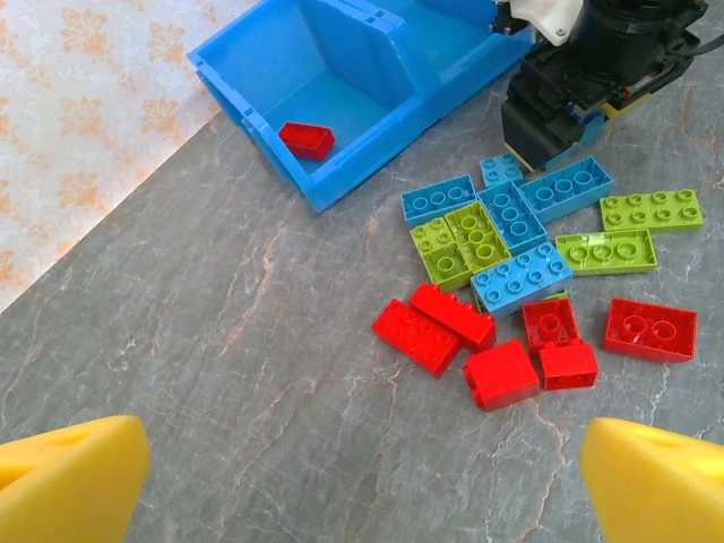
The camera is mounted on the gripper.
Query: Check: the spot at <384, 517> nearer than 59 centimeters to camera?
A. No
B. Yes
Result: B. Yes
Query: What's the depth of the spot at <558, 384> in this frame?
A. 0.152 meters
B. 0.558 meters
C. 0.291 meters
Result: C. 0.291 meters
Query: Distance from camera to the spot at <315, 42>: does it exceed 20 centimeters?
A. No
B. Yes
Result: B. Yes
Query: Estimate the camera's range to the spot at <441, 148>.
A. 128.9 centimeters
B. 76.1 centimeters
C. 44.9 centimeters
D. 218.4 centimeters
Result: C. 44.9 centimeters
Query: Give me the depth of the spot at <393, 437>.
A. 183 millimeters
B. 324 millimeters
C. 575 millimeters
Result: B. 324 millimeters
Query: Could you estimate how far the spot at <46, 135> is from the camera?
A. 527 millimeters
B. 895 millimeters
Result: A. 527 millimeters
